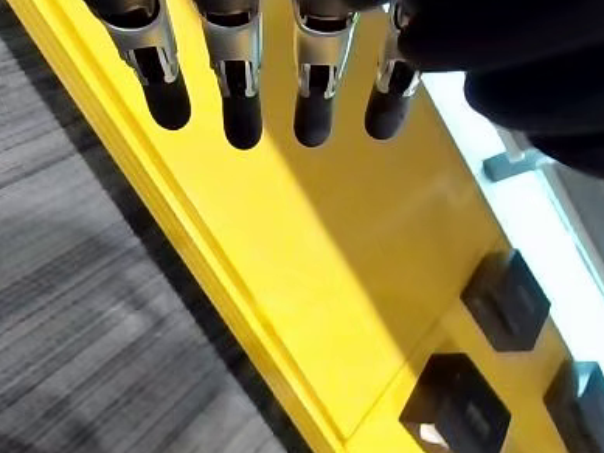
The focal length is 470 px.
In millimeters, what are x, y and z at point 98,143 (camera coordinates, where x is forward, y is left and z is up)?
(625, 264, 109)

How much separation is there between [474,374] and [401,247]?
172 mm

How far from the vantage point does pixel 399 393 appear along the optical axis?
52.6 centimetres

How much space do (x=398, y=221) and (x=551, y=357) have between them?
35.8cm

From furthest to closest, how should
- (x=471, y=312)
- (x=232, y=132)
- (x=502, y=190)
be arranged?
(x=502, y=190), (x=471, y=312), (x=232, y=132)

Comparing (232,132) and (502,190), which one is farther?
(502,190)

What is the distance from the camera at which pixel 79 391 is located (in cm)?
56.2

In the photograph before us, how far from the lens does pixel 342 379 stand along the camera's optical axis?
1.603 ft

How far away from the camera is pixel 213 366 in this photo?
25.66 inches

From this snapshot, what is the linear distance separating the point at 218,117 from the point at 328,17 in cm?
36.7

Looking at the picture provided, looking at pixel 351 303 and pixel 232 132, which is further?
pixel 351 303

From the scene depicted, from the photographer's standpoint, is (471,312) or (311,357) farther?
(471,312)

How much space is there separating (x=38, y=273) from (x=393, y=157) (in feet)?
1.459

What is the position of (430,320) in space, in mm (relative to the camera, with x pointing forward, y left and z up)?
(575, -158, -116)

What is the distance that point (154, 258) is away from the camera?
636 millimetres

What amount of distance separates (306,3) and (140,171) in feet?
1.254

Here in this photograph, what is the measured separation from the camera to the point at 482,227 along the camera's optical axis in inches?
26.76

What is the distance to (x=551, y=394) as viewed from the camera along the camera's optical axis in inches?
26.75

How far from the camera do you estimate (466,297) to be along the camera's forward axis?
2.026ft

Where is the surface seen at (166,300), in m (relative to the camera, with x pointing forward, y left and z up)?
(0.635, 0.177, -0.096)

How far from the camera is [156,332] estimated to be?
62.0cm

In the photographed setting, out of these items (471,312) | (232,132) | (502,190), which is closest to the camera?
(232,132)

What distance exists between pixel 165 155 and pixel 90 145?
0.239 m
